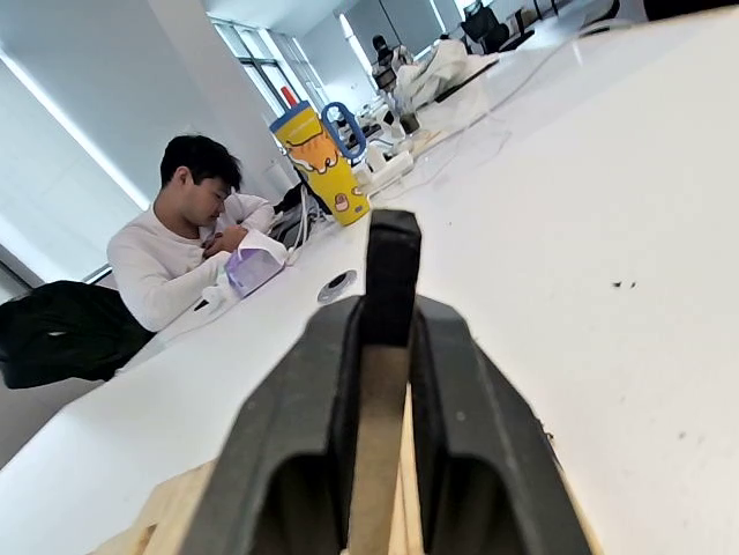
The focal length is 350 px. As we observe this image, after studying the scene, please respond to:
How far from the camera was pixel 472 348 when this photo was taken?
7.4 cm

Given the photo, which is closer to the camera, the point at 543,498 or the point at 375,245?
the point at 543,498

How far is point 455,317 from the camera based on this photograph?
0.278 ft

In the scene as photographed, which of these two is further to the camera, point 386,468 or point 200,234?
point 200,234

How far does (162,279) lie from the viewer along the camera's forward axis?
3.125ft

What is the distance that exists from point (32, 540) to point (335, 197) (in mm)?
539

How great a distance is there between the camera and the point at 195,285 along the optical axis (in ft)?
2.969

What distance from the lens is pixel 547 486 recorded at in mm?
50

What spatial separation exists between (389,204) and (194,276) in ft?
2.039

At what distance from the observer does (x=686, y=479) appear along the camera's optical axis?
4.19 inches

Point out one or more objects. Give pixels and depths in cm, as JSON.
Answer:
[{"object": "crossbar", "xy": [392, 279], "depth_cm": 8.2}]

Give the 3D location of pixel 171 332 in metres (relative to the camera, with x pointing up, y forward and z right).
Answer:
(-0.083, 0.774, -0.449)

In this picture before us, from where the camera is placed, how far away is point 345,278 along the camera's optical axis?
40.6cm

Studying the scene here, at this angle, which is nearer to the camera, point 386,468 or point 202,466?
point 386,468

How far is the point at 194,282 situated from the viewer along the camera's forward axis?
0.906 meters

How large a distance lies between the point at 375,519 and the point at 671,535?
8.5 cm

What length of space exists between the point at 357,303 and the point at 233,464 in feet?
0.154

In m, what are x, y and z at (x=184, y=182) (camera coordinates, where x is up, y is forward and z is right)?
(0.342, 1.065, -0.579)
